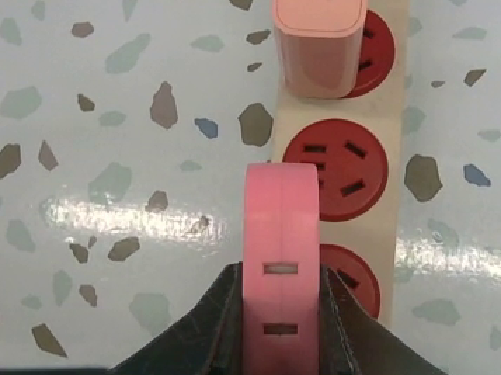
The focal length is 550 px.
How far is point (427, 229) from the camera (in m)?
0.215
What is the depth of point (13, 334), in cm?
22.3
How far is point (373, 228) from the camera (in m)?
0.188
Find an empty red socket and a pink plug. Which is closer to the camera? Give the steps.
Empty red socket: pixel (336, 167), depth ~ 19.1 cm
Pink plug: pixel (282, 236), depth ~ 11.8 cm
Compare the depths: 11.8 < 19.1
Answer: pink plug
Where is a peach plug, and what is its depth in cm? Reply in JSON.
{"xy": [322, 0], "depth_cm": 15.6}
